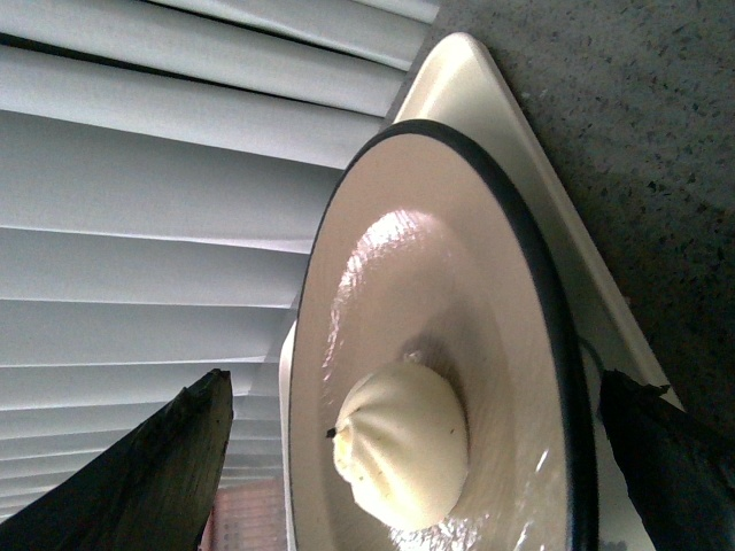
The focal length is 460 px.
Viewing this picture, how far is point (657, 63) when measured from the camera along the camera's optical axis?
130mm

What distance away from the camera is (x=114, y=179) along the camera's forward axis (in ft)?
1.148

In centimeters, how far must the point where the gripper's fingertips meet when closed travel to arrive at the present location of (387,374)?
7.3

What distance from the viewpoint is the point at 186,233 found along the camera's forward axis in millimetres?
377

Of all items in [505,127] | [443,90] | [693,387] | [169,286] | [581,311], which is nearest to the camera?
[693,387]

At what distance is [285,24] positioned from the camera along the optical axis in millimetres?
249

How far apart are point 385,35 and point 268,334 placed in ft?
1.467

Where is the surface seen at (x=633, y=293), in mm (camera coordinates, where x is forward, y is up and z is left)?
(132, -4, -77)

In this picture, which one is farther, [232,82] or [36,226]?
[36,226]

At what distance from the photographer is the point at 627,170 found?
13.7cm

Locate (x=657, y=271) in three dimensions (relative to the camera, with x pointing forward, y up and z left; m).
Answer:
(0.126, 0.003, -0.080)

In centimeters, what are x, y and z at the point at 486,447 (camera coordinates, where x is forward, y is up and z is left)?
(14.8, -5.4, -3.8)

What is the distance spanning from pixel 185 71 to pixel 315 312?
0.162 meters

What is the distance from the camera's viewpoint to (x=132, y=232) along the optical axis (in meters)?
0.368

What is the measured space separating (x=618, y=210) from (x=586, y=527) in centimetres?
9.5

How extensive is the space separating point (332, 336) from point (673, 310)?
17.5 cm

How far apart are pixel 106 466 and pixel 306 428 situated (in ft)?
0.690

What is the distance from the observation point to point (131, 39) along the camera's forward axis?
0.251 m

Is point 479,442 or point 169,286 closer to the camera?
point 479,442

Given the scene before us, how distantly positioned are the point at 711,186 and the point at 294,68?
23.2cm

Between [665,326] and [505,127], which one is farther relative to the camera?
[505,127]

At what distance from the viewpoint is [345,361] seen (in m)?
0.254

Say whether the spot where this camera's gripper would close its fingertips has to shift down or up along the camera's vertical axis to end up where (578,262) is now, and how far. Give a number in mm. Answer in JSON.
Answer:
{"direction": "up", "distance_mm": 28}

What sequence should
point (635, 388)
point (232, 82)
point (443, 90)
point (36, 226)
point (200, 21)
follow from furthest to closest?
point (36, 226), point (232, 82), point (200, 21), point (443, 90), point (635, 388)

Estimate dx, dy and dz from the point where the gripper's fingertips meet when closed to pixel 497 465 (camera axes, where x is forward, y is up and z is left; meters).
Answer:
(0.040, -0.035, -0.032)

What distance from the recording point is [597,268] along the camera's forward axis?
0.136m

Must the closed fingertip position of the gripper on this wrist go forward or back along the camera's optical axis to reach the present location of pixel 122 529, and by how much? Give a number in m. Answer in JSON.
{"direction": "back", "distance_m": 0.037}
